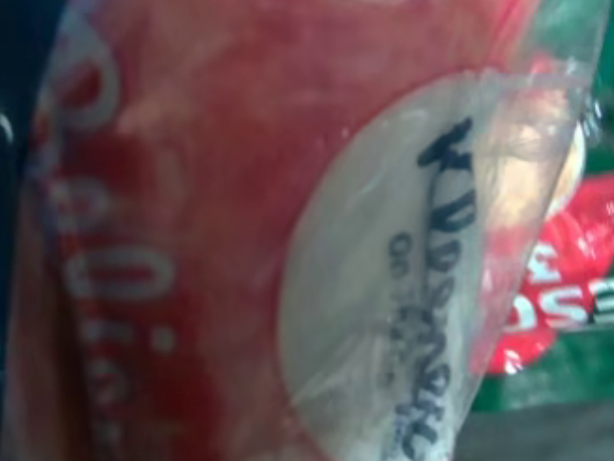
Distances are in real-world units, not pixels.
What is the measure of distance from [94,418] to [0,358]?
1.0 centimetres

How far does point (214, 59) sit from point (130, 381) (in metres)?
0.03

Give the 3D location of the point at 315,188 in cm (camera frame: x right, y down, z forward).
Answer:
(0.1, -0.4, 5.8)

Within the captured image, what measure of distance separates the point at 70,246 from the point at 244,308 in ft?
0.06

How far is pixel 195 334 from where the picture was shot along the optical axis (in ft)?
0.18

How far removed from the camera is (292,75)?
5.7cm

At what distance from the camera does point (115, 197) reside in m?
0.05

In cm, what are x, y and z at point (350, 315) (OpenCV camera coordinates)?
(0.4, 0.8, 6.0)

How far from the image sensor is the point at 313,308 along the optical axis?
59 millimetres

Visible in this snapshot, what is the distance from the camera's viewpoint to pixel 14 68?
51mm

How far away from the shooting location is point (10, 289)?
5.3cm

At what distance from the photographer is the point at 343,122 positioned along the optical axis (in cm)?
5.9

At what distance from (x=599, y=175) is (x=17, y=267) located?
0.23 meters

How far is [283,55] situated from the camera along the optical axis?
57 millimetres

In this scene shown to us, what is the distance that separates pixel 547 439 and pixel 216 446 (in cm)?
24.4

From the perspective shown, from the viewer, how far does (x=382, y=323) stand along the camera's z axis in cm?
6.2

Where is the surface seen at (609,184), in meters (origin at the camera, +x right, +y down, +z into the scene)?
(0.108, -0.017, 0.239)
